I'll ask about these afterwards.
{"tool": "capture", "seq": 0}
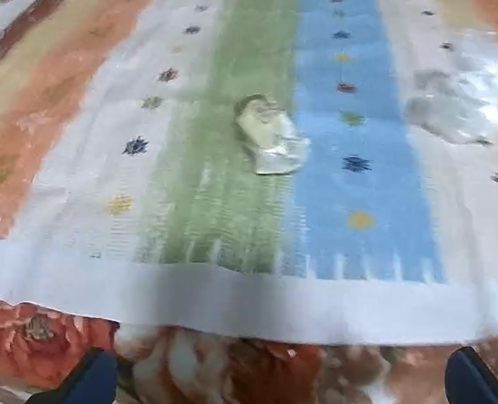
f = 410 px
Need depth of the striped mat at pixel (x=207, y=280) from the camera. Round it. about 27cm
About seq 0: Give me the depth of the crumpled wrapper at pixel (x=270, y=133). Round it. about 32cm
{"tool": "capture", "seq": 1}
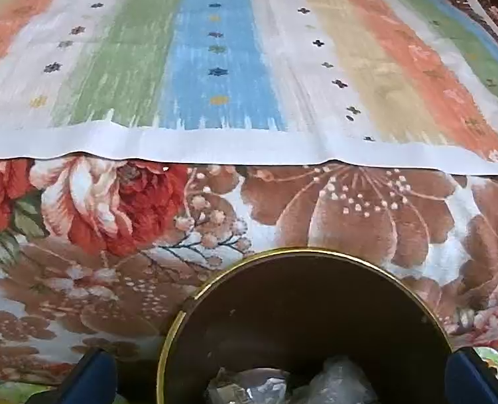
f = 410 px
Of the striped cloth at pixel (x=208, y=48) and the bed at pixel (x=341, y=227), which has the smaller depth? the bed
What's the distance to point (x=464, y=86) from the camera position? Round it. about 55cm
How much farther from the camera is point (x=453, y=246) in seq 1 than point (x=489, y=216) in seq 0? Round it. 6cm
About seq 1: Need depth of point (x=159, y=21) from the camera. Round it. about 53cm
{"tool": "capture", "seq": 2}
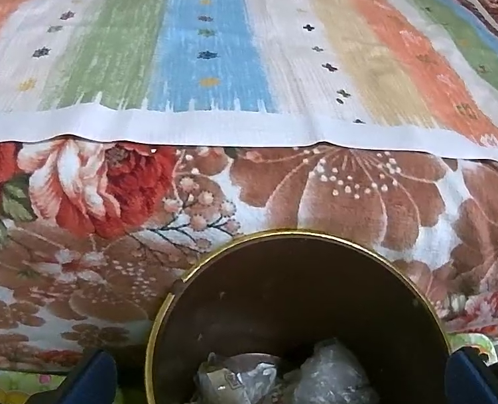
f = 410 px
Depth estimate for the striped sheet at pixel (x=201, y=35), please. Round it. about 47cm
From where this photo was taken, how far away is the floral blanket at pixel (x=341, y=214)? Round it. about 34cm
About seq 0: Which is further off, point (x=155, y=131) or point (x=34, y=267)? point (x=155, y=131)
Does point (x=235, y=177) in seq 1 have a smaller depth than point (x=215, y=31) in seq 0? yes
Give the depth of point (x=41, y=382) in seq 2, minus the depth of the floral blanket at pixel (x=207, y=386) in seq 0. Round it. 22cm
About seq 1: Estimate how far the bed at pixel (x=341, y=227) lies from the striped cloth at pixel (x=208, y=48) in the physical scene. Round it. about 29cm
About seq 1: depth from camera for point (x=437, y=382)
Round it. about 30cm
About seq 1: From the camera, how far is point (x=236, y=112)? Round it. about 39cm
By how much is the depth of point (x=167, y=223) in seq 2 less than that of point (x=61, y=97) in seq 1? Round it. 5cm
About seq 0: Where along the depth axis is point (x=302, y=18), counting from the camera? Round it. about 51cm
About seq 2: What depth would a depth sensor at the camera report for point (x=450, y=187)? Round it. about 36cm
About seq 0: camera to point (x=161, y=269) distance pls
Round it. about 27cm
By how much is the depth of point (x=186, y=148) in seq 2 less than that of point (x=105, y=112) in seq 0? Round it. 6cm
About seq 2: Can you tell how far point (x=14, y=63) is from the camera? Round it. about 38cm
